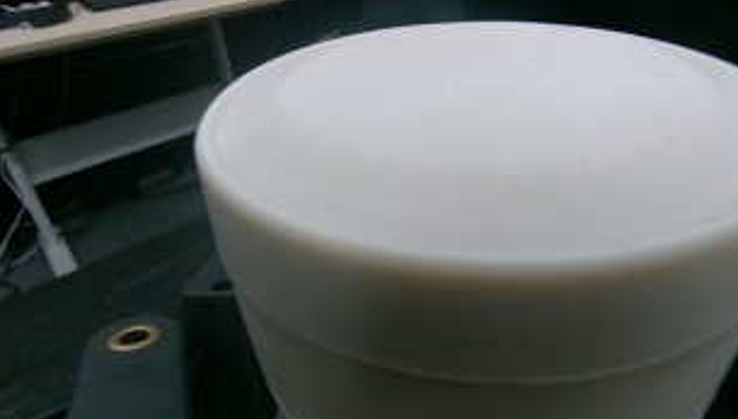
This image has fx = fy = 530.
Question: How much distance separates the camera from the spot at (97, 127)? (Unit: cm) Reply in plain English.
Answer: It's roughly 181.0 cm from the lens.

Question: Estimate the distance from the camera to the white-lidded jar at (504, 243). (Unit: cm) Reply in plain English.
Answer: Somewhere near 4.7 cm.

Question: In this picture, how far from the camera is the spot at (122, 364)? (Unit: cm) Reply in plain English.
Answer: Roughly 7.0 cm from the viewpoint.

Question: How far are the spot at (122, 364) and the white-lidded jar at (504, 243) from each other? (Unit: cm) Reply in plain English.
Answer: Roughly 5.2 cm.

Question: Does the spot at (460, 197) appear closer to the camera than the spot at (168, 185) in this picture?
Answer: yes

Question: distance from the spot at (168, 185) to the spot at (460, 197)? (Unit: cm) Reply in plain English.
Answer: ~216.9 cm

Question: How far is the spot at (731, 134) away from the spot at (146, 393)? (Unit: cm) Reply in plain English.
Answer: About 7.5 cm apart.

